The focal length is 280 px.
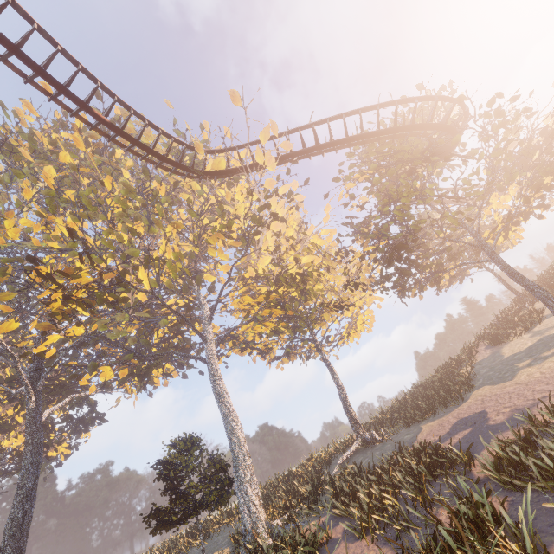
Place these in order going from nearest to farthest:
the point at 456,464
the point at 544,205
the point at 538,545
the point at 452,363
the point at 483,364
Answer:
the point at 538,545, the point at 456,464, the point at 544,205, the point at 483,364, the point at 452,363

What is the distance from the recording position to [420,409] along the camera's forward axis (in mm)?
20234

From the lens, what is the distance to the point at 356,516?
34.9ft

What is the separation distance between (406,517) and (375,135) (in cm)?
1742

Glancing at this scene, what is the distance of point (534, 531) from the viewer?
6.00 m

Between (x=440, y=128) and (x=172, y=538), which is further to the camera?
(x=172, y=538)

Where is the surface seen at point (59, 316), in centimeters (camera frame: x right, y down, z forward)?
(-1443, 261, 1836)

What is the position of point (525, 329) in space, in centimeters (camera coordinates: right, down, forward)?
(2097, 443, 2342)

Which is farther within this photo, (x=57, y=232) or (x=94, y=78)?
(x=57, y=232)

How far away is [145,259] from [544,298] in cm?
2472

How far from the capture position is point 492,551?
527 centimetres

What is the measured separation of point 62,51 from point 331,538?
23.1 meters

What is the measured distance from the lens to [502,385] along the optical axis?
54.3 ft

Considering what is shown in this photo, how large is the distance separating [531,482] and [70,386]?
1479 inches

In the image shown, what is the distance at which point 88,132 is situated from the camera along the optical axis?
20.4 metres

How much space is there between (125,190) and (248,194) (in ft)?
24.9

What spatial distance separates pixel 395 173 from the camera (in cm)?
2148

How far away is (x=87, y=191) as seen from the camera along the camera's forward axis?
1464 cm

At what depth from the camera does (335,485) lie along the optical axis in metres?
15.7

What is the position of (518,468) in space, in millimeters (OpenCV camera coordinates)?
(7357, 5851, 8453)

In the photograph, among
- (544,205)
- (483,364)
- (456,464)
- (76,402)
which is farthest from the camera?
(76,402)

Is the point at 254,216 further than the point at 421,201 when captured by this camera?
Yes

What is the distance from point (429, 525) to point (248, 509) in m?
9.78
